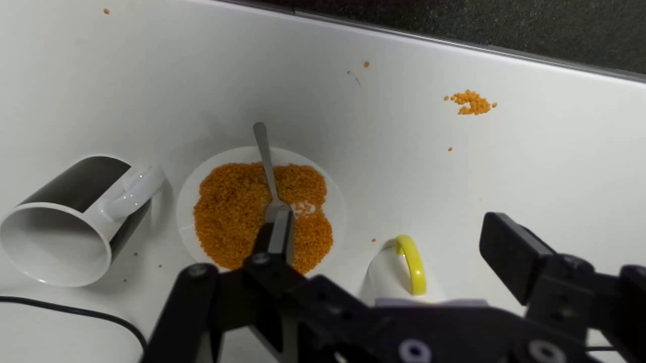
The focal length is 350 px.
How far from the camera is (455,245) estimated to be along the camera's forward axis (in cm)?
44.4

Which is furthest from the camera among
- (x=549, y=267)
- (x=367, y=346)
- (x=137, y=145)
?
(x=137, y=145)

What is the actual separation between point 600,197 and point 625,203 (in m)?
0.037

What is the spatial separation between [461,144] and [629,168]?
0.704 ft

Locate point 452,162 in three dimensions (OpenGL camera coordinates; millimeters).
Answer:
(151, 21, -388)

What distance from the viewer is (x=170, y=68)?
323mm

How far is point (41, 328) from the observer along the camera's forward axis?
462 mm

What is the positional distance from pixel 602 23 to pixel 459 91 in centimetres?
117.4

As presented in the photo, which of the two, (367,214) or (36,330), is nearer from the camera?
(367,214)

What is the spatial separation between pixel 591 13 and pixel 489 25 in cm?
32.5

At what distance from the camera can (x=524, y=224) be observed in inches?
17.18

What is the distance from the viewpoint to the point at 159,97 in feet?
1.096

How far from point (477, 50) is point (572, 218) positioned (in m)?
0.261

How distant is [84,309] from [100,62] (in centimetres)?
32.5

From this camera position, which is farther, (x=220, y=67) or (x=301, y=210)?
(x=301, y=210)

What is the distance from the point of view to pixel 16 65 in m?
0.313

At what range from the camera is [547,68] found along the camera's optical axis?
0.347 metres

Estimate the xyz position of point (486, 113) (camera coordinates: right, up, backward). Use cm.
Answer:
(17.7, 7.2, -36.4)

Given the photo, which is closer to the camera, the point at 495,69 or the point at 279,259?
the point at 279,259

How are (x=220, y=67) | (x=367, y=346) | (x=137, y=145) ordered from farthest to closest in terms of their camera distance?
(x=137, y=145) > (x=220, y=67) > (x=367, y=346)

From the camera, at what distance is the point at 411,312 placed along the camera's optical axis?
0.083m

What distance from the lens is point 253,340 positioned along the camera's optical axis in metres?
0.500

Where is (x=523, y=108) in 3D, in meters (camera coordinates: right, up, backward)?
(0.217, 0.077, -0.365)
